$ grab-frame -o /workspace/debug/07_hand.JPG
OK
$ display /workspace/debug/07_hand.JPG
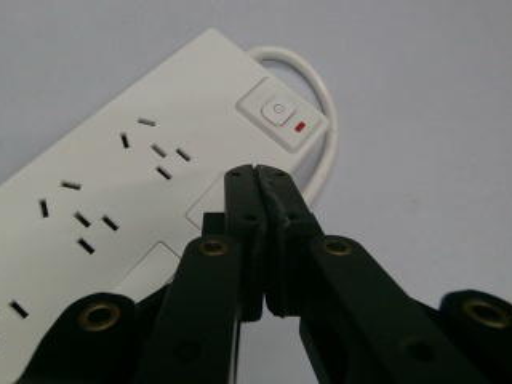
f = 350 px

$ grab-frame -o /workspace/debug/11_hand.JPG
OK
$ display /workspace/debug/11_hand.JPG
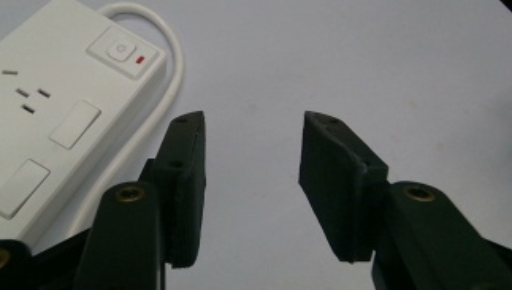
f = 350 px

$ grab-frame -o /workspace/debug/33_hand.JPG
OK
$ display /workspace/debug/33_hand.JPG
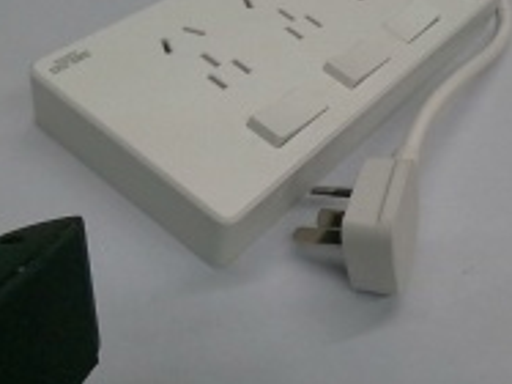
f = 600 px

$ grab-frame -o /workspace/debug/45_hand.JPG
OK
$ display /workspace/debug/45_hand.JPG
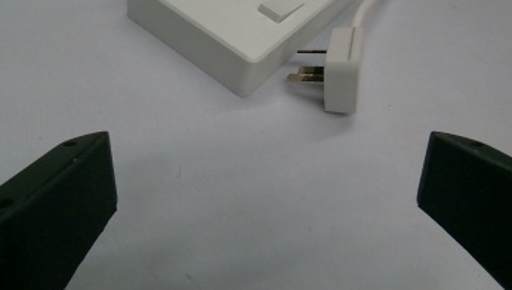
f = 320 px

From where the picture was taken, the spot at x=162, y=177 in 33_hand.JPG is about 18.4 centimeters away.
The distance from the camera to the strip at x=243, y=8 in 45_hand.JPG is 16.8 centimeters.
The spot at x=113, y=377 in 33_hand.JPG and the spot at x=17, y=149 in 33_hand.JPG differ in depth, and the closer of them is the spot at x=113, y=377 in 33_hand.JPG.
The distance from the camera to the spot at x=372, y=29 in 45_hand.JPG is 23.1 centimeters.
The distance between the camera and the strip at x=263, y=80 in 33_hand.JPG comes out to 21.5 centimeters.
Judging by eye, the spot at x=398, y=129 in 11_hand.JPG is 29.5 centimeters from the camera.
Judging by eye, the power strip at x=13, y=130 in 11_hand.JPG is 17.5 centimeters from the camera.
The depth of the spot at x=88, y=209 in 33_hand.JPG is 20.0 centimeters.
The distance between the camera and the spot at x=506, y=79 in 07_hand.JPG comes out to 27.1 centimeters.
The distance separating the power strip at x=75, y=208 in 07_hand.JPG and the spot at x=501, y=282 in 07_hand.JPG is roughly 22.5 centimeters.
